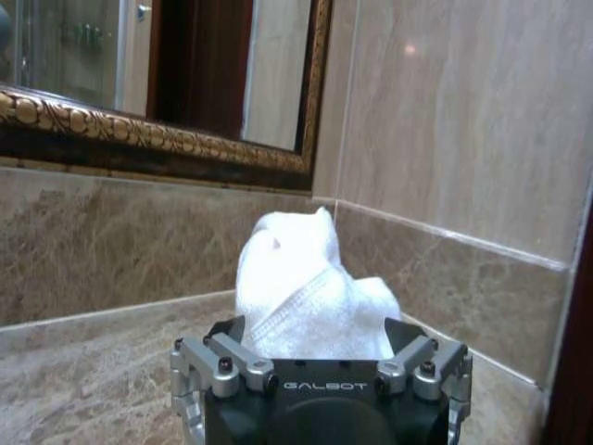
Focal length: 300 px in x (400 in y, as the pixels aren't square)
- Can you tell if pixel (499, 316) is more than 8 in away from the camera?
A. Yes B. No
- A
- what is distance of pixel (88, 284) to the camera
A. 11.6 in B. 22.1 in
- A
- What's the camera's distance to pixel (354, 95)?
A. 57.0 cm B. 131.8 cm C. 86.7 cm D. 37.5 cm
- A
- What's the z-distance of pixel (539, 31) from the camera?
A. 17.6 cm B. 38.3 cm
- B
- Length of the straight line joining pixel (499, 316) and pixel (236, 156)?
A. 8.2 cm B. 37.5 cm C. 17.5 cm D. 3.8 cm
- B
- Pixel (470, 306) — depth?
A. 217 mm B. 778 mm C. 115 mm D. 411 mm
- D
